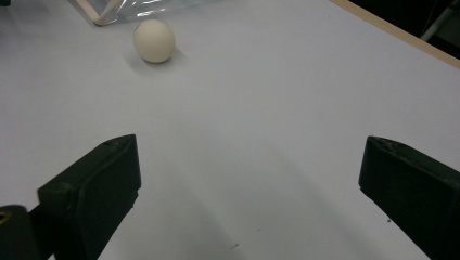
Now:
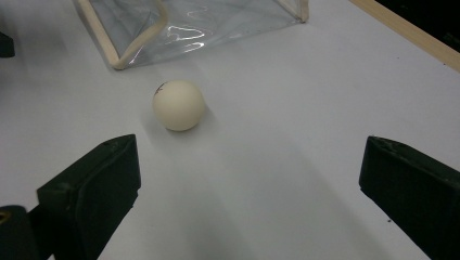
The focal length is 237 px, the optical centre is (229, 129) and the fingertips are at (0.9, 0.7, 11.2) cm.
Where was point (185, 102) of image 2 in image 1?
[160, 37]
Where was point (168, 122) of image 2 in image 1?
[146, 55]
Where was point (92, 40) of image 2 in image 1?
[72, 5]
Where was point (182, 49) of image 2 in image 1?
[152, 10]
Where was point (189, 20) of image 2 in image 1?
out of view
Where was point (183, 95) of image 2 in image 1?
[158, 31]
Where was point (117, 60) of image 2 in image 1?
[97, 17]
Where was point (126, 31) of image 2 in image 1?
out of view
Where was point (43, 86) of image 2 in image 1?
[35, 37]
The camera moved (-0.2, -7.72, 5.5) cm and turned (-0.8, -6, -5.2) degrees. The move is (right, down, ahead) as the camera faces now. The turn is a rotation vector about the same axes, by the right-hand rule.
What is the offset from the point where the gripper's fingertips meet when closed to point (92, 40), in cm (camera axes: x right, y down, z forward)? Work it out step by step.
Match in image 1: (72, 5)
Lens distortion: small
Corrected for the turn = (72, 5) rotated by (0.8, 6, 5.2) degrees = (116, -4)
Parallax in y = -4 − 40 = -44 px
Pixels from centre = -4 − 129 = -133 px
Depth = (focal length × move down − pixels from centre × move ahead) / parallax = (237 × (-7.72) − (-133) × 5.5) / (-44) = (-1829.64 − (-731.5)) / (-44) = -1098.14 / (-44) = 25.0 cm
Right of the camera ≈ -14.6 cm
Down from the camera ≈ -9.5 cm
Offset = (right, down, depth) − fingertips = (-14.6, -9.5, 25.0) − (0.9, 0.7, 11.2) = (-15.5, -10.2, 13.8) cm
Would closing now pinch that exact spot? no
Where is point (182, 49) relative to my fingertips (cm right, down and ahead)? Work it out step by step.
Match in image 1: (152, 10)
Lens distortion: small
Corrected for the turn = (152, 10) rotated by (0.8, 6, 5.2) degrees = (189, 4)
Parallax in y = 4 − 49 = -45 px
Pixels from centre = 4 − 129 = -125 px
Depth = (focal length × move down − pixels from centre × move ahead) / parallax = (237 × (-7.72) − (-125) × 5.5) / (-45) = (-1829.64 − (-687.5)) / (-45) = -1142.14 / (-45) = 25.4 cm
Right of the camera ≈ -5.0 cm
Down from the camera ≈ -8.7 cm
Offset = (right, down, depth) − fingertips = (-5.0, -8.7, 25.4) − (0.9, 0.7, 11.2) = (-5.9, -9.4, 14.2) cm
Would closing now pinch that exact spot? no
